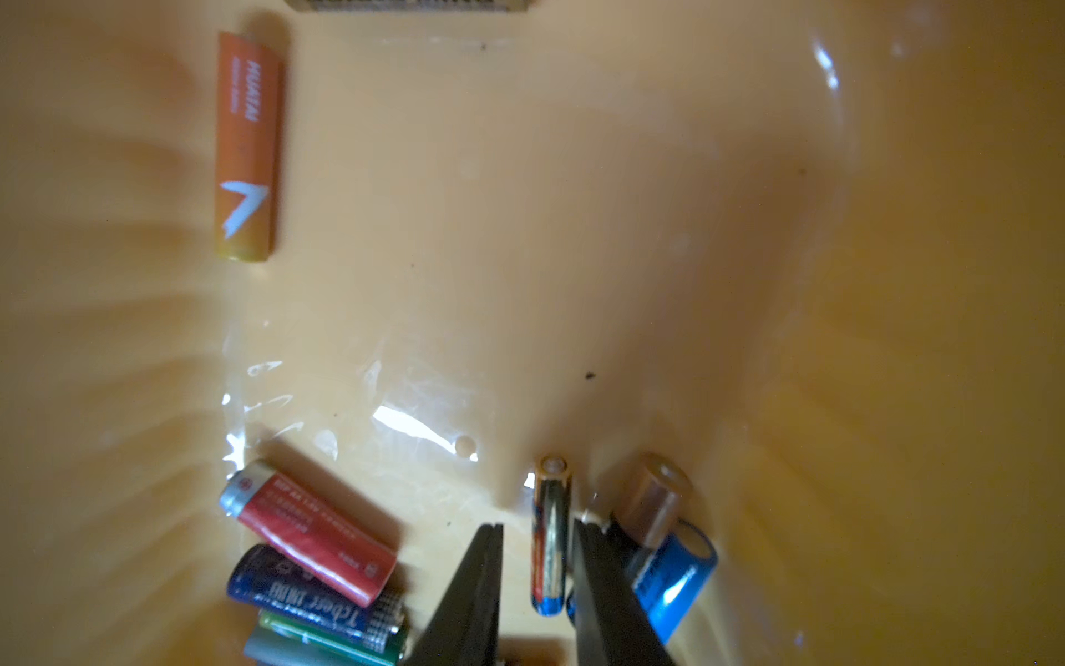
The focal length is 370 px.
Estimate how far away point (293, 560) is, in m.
0.10
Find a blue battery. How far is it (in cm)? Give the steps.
Pixel: (682, 563)
Edge pixels: (648, 563), (696, 596)
Size in the image = √((696 - 648)² + (596 - 563)²) = 58 px
True size ≈ 1.4 cm
Depth = focal length · true size / size in the image = 370 · 1.4 / 58 = 8.9 cm
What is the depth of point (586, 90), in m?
0.08
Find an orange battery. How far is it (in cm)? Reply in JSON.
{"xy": [249, 67], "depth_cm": 7.6}
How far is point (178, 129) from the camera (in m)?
0.08
